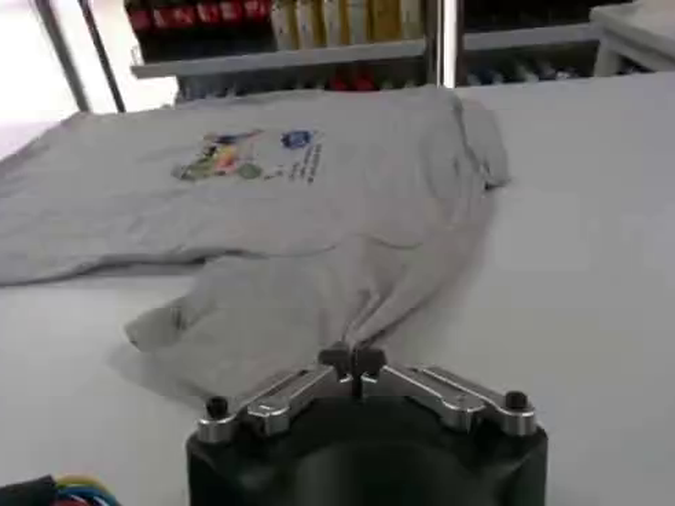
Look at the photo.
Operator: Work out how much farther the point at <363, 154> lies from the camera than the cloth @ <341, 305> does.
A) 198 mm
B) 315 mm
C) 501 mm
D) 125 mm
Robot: A
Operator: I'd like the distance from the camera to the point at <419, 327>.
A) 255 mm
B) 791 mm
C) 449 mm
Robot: A
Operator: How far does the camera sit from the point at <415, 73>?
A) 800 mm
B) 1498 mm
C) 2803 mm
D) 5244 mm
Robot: B
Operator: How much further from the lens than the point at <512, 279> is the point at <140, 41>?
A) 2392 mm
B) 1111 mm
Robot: B
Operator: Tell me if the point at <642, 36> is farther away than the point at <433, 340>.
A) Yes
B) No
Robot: A
